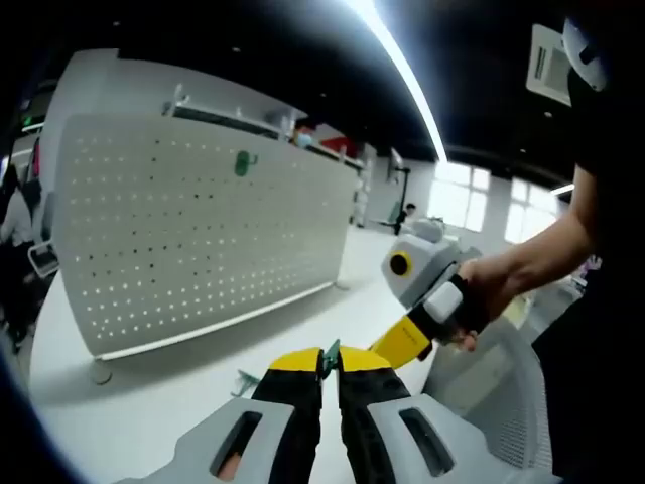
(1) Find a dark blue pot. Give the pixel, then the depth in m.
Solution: Dark blue pot not found
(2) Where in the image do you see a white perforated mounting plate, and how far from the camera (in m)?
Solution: (x=203, y=238), 0.31 metres
